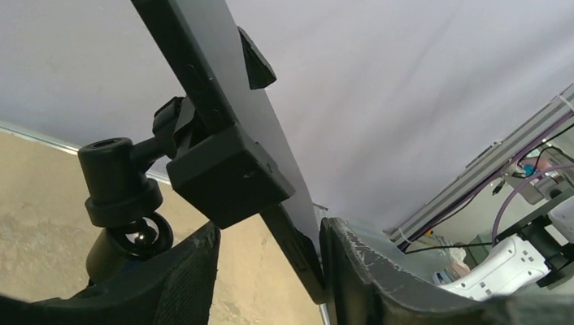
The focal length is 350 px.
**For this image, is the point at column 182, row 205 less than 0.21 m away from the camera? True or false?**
false

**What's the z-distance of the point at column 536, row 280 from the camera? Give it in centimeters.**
It's about 46.5 cm away.

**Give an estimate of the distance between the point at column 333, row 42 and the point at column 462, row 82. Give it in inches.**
9.2 in or so.

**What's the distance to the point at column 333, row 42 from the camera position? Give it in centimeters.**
It's 45.9 cm away.

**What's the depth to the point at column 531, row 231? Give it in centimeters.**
The camera is 50.0 cm from the point at column 531, row 231.

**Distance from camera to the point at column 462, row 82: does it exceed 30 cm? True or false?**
true

